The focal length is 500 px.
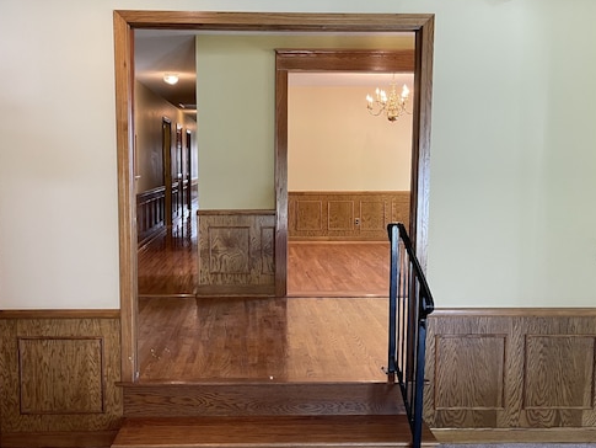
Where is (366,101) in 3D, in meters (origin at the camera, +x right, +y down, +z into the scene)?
(1.06, -1.91, 7.88)

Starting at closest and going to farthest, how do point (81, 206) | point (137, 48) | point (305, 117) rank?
point (81, 206), point (137, 48), point (305, 117)

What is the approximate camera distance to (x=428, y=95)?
262 centimetres

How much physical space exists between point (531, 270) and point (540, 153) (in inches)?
24.5

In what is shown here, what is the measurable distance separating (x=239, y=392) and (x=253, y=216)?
230 cm

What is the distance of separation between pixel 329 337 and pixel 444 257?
115 centimetres

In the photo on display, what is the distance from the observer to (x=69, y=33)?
243 cm

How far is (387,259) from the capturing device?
21.7 ft

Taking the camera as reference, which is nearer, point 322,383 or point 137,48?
point 322,383

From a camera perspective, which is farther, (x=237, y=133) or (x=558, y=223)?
(x=237, y=133)

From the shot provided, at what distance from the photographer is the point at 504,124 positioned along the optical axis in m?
2.68

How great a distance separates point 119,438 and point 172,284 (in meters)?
2.72

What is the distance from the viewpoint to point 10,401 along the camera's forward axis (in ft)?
8.37

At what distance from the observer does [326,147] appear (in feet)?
26.0

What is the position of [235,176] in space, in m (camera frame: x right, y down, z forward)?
(-0.60, -0.45, 4.76)

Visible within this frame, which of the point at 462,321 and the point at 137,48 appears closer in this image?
the point at 462,321

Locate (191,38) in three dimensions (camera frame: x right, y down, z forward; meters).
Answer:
(-0.97, -1.67, 4.46)

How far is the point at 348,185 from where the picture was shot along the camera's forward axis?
7.97 metres

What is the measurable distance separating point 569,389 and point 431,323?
0.85 m

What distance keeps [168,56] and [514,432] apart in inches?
173

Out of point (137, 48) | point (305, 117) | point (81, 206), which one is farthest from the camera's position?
point (305, 117)

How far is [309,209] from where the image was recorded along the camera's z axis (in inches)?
311

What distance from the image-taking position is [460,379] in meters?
2.78
